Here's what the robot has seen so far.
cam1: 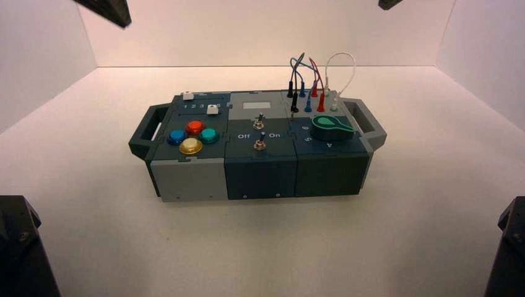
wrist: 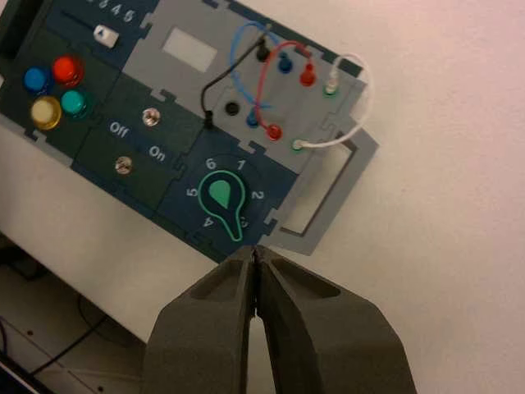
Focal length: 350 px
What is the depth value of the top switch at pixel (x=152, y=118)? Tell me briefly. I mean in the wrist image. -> Roughly 0.335 m from the viewpoint.
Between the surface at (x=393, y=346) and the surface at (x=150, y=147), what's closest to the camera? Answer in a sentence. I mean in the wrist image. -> The surface at (x=393, y=346) is closer.
